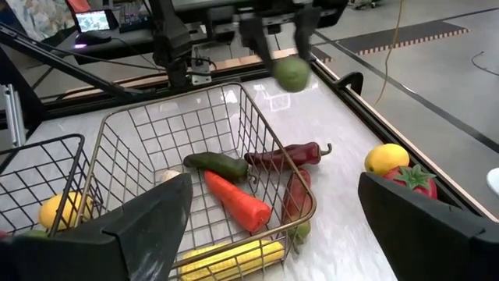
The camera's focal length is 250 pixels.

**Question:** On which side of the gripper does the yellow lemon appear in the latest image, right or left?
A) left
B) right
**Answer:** A

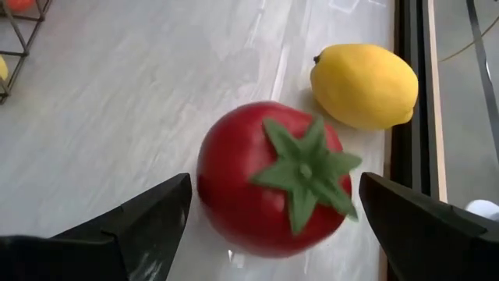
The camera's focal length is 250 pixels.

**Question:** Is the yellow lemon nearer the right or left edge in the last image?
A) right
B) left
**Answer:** A

